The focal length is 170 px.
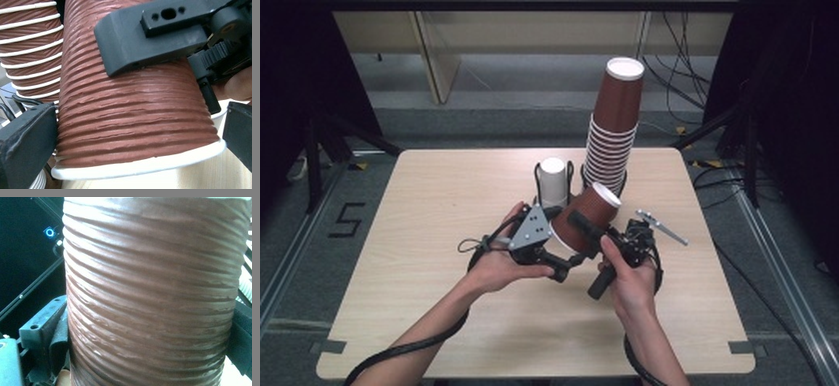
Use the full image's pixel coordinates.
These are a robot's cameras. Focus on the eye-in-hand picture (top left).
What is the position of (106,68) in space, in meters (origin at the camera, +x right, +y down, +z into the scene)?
(-0.007, -0.009, 0.061)

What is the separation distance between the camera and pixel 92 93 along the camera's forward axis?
6.8cm

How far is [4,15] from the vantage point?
169 mm

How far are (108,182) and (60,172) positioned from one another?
0.197 metres

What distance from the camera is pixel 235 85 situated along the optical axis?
0.111 m

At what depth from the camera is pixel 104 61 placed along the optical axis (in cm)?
6.0

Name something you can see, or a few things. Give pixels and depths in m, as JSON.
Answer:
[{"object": "cup", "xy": [133, 118], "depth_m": 0.062}]

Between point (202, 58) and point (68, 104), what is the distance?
3.54 inches

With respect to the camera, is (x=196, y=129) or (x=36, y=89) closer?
(x=196, y=129)

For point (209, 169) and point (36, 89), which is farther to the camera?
point (209, 169)

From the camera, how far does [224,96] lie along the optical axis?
13.4 cm

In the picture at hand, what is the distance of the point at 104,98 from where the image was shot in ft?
0.215

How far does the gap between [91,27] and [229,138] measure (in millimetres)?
93

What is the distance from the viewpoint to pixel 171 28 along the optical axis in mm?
56

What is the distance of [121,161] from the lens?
58 mm

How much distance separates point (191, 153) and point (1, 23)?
208mm

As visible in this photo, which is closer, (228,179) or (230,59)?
(230,59)

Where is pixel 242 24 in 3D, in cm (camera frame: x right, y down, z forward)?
(3.9, -2.4, 5.7)
